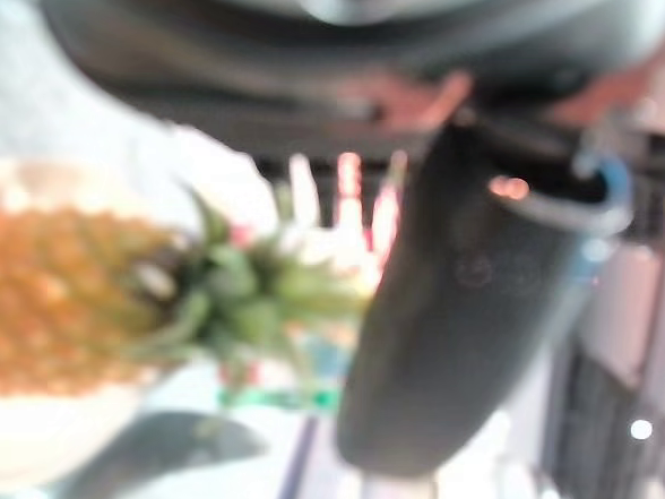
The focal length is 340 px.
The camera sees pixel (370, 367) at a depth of 3 inches.
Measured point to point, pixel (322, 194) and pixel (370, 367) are 3 inches apart.
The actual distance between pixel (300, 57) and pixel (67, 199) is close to 8 inches.
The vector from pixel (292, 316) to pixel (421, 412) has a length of 4 inches.
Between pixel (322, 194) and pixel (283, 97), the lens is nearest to pixel (283, 97).
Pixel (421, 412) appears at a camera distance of 3 inches.
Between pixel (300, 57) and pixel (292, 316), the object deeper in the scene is pixel (292, 316).
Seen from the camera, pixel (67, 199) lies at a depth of 8 inches.
